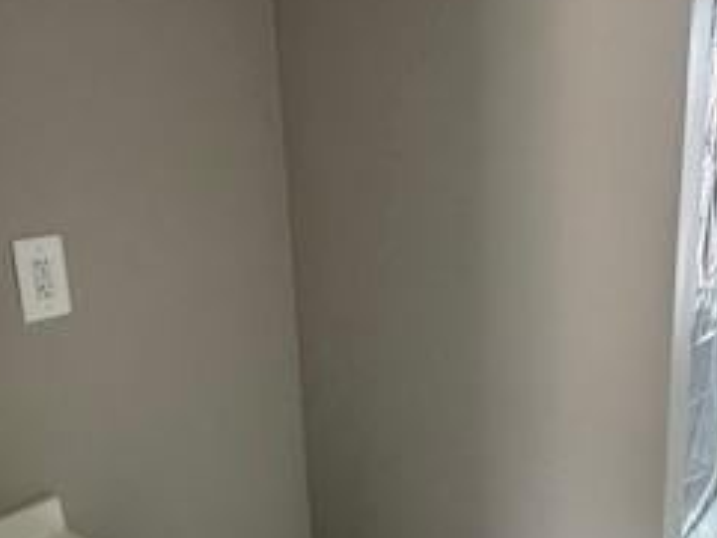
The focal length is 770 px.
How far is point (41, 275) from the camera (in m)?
1.305
